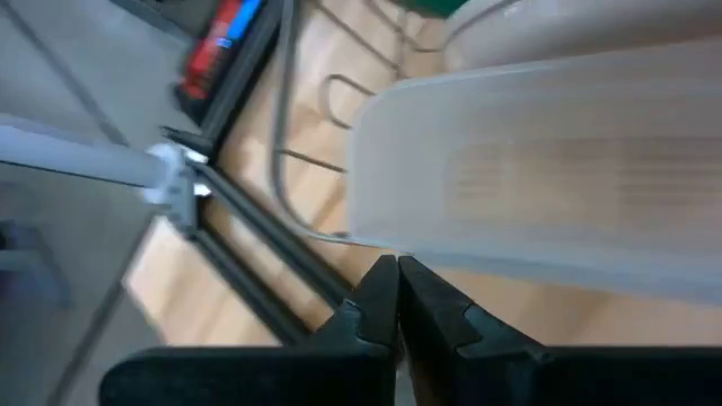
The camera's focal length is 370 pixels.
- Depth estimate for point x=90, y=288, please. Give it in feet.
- Approximately 6.3 feet
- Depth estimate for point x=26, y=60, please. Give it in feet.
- Approximately 8.5 feet
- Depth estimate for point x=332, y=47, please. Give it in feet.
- Approximately 1.1 feet
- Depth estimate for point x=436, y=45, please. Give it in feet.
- Approximately 1.0 feet
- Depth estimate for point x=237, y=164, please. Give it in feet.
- Approximately 1.2 feet
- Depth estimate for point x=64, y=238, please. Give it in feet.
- Approximately 6.8 feet
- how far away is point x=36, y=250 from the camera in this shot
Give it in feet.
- Approximately 7.0 feet
